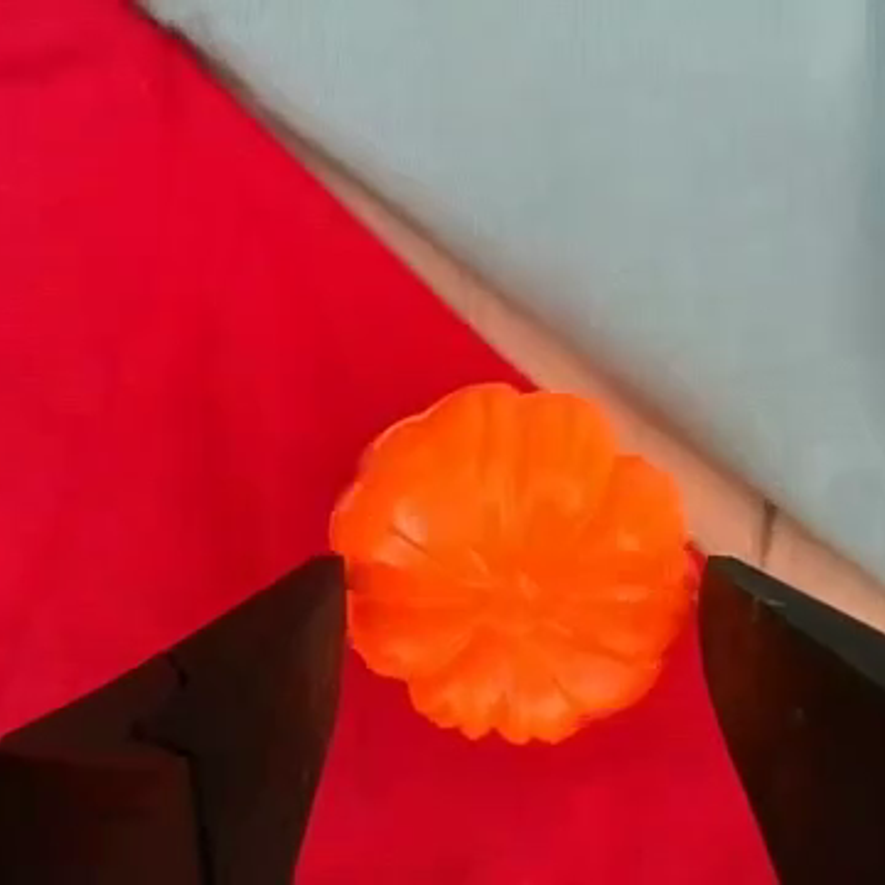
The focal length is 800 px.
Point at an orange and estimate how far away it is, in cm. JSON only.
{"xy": [512, 564], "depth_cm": 10.2}
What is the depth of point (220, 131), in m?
0.12
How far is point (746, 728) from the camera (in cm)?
8.6
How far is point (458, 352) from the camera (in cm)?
12.4
